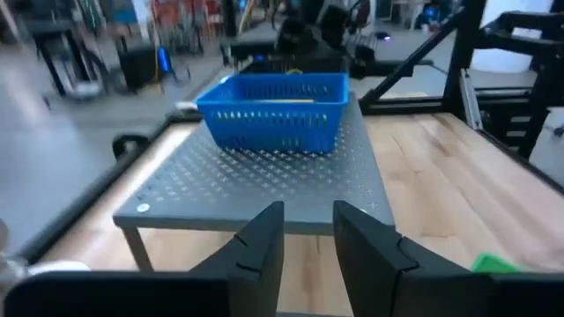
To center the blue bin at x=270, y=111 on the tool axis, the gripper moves 24 mm left and 7 mm up.
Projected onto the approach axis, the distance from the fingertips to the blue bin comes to 175 mm.
